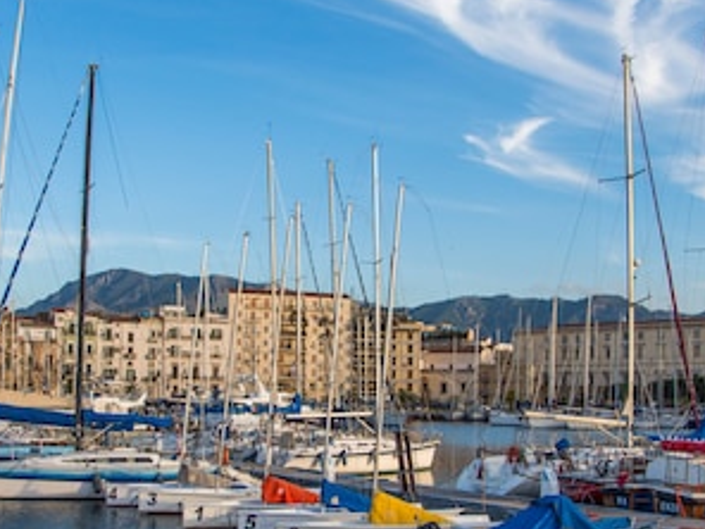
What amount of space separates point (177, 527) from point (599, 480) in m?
15.4

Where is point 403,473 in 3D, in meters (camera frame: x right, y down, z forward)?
(1.83, 7.46, 35.89)

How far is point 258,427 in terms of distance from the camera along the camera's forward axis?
2662 inches

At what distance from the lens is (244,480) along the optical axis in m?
40.5

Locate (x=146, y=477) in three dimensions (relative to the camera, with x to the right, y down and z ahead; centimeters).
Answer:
(-871, 903, 4241)

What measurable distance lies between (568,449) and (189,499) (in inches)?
840

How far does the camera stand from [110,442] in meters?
55.9

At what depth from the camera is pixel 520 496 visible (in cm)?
3974

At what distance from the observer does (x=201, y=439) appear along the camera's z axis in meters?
54.6

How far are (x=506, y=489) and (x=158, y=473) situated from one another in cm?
1466

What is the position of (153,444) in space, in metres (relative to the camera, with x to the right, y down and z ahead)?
(-11.82, 10.72, 59.80)

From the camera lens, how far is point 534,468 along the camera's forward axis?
41593 mm

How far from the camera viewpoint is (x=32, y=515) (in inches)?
1462

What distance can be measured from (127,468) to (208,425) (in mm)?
27880

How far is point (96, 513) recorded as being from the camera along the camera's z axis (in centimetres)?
3829

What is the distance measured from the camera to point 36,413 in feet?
157

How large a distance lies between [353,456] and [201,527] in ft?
66.6

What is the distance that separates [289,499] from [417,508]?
656cm
